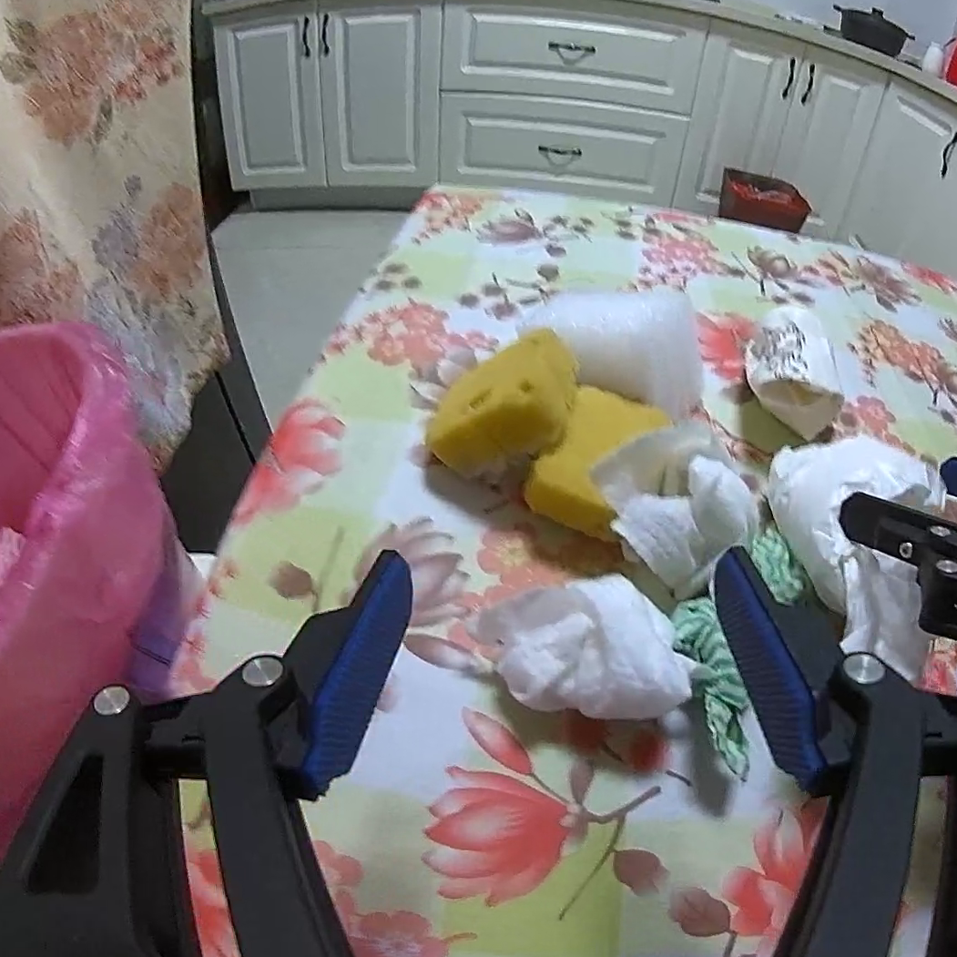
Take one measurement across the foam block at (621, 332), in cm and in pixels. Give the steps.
True size ~ 8.6 cm
Endpoints: (547, 302), (702, 366)
Size in pixels = sqrt((702 - 547)**2 + (366 - 302)**2) = 168 px
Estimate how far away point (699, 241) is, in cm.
44.1
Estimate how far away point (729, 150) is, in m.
1.491
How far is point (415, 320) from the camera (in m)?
0.328
